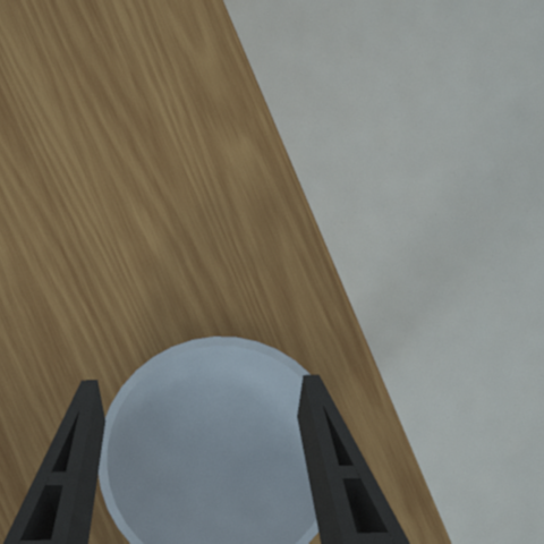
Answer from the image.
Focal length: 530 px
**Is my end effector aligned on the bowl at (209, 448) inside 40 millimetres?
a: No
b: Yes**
a

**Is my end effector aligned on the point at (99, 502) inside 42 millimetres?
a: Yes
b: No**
b

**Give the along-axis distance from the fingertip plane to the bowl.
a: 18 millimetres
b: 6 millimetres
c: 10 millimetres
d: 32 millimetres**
d

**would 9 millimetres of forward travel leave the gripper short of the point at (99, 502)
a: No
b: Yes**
b

